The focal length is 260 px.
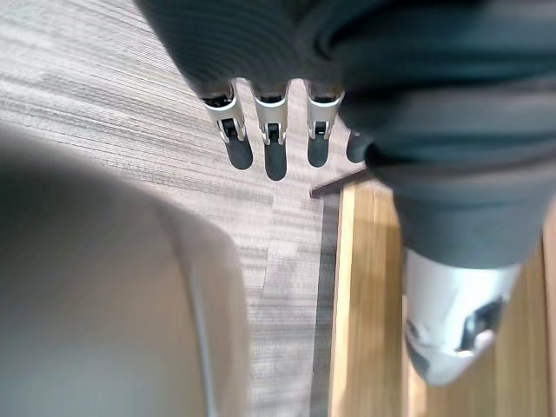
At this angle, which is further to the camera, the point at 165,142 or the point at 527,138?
the point at 165,142

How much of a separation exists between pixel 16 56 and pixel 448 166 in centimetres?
64.9

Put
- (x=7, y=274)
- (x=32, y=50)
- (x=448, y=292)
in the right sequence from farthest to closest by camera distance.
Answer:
(x=32, y=50) > (x=7, y=274) > (x=448, y=292)

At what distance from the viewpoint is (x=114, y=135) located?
0.475 m

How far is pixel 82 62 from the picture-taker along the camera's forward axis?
46.4cm

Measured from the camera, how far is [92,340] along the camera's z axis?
136 millimetres

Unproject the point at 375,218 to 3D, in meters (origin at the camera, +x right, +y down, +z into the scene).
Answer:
(0.200, 0.006, 0.584)

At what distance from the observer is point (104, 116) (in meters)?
0.471

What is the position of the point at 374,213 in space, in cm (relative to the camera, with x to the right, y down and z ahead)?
(19.9, -0.6, 58.4)

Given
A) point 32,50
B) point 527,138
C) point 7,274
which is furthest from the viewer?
point 32,50

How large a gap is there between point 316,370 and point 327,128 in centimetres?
61.5

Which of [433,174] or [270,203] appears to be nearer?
[433,174]

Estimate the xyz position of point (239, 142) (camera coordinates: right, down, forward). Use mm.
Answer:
(-26, -41, 145)

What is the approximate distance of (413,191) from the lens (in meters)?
0.066

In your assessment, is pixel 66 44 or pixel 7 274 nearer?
pixel 7 274

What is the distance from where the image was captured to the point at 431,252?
7.2 centimetres

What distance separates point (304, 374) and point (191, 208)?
0.442 meters

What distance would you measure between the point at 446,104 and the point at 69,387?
0.179 metres

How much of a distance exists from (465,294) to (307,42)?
0.248 feet

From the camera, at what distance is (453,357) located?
0.314ft

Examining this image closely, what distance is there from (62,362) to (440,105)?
0.584ft

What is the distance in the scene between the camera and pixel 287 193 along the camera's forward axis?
0.623 metres

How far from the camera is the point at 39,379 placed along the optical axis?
0.116 m
